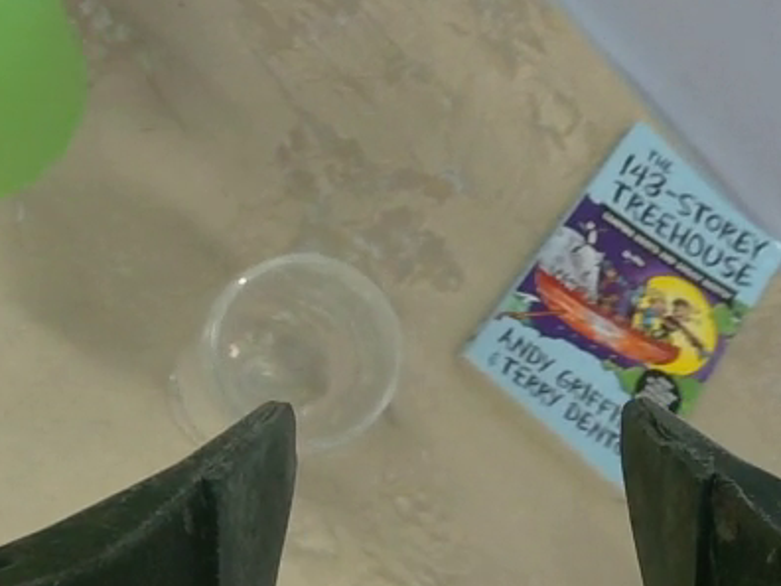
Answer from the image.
Q: At which pixel can you see a book, and how far away, in centimetres?
A: [628, 304], 46.5 centimeters
